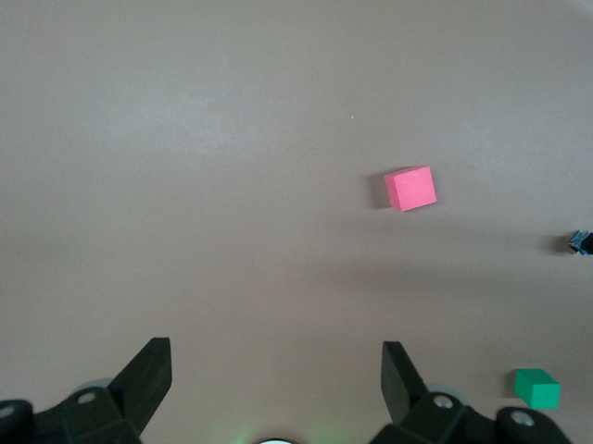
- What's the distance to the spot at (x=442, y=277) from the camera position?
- 66 cm
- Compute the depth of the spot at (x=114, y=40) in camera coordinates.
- 59 cm
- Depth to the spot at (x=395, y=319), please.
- 68 cm
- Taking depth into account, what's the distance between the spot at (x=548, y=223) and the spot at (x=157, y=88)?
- 73 cm
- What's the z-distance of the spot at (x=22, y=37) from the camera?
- 59 cm
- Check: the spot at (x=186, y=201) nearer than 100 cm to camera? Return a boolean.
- true
